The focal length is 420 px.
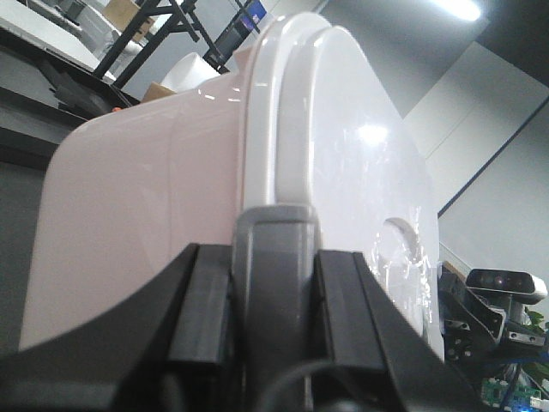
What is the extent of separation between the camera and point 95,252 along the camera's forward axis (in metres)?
0.17

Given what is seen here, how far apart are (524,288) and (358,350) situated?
1.296 feet

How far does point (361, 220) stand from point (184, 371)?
10.9 centimetres

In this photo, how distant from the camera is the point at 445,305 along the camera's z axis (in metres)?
0.35

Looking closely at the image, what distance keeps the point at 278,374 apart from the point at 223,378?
2.0cm

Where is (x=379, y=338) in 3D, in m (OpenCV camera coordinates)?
(0.021, 0.027, 0.077)

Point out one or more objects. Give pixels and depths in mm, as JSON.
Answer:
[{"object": "white bin", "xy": [171, 197], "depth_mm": 166}]

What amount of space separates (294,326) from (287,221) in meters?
0.03

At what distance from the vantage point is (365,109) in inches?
7.37

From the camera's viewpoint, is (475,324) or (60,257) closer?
(60,257)

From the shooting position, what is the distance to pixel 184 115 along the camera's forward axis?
16.0 centimetres

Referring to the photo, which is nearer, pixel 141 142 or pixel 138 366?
pixel 138 366

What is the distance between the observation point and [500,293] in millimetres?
405

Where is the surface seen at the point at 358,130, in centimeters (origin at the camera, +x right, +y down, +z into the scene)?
(4.0, -2.3, 17.4)

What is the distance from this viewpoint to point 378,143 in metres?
0.20

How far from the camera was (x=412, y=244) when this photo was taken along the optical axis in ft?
0.73

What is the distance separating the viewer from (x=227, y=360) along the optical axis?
0.08 m

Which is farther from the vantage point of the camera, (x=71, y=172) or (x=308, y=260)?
(x=71, y=172)
